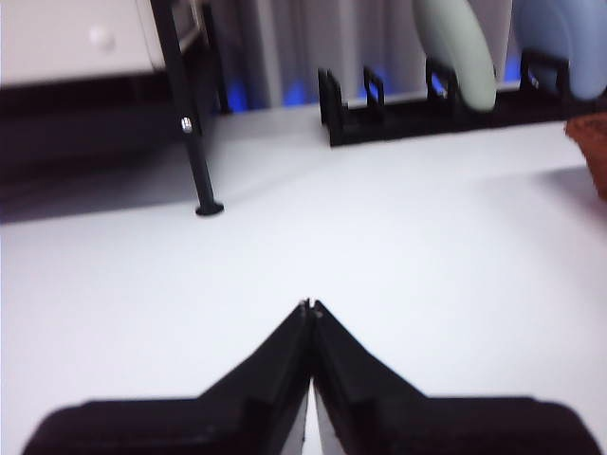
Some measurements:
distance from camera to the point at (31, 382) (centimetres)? Approximately 26 centimeters.
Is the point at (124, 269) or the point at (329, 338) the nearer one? The point at (329, 338).
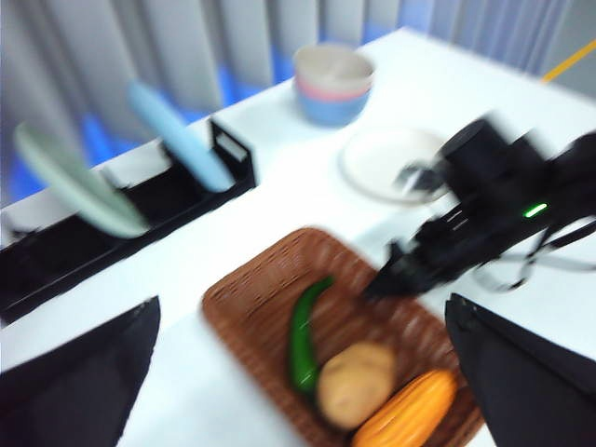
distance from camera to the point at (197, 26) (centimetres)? Approximately 75 centimeters.
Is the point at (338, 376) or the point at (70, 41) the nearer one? The point at (338, 376).
